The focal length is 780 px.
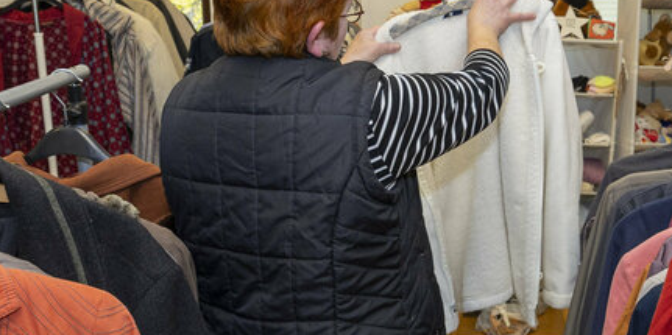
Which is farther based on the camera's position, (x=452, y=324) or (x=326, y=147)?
(x=452, y=324)

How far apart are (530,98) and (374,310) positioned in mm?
1080

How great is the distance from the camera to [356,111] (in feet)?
3.72

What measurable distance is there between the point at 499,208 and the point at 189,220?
117 centimetres

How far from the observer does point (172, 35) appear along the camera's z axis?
10.6ft

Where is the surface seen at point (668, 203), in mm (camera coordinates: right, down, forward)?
(606, 65, 1403)

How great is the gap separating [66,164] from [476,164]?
1.39 meters

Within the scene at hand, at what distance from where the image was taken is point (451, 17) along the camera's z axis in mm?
1968

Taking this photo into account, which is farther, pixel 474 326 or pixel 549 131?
pixel 474 326

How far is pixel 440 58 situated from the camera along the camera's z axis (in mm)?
1973

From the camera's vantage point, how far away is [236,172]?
3.95 ft

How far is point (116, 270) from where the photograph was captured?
3.47 feet

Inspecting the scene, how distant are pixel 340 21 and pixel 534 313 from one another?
1.34m

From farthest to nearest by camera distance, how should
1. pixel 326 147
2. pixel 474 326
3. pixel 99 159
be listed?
pixel 474 326, pixel 99 159, pixel 326 147

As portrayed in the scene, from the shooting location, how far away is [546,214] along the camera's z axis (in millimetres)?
2206

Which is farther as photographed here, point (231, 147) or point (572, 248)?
point (572, 248)

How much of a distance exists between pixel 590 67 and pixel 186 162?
290cm

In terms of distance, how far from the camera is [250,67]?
122 cm

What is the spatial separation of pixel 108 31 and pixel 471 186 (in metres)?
1.50

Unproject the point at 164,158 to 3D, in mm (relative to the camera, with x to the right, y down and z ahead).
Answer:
(-281, -15, 1308)

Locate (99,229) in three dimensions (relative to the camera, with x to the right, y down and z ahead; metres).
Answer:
(-0.31, 0.08, 1.06)

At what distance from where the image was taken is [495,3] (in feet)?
5.42

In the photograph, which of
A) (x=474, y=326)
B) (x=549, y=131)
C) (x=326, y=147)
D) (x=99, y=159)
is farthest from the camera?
(x=474, y=326)
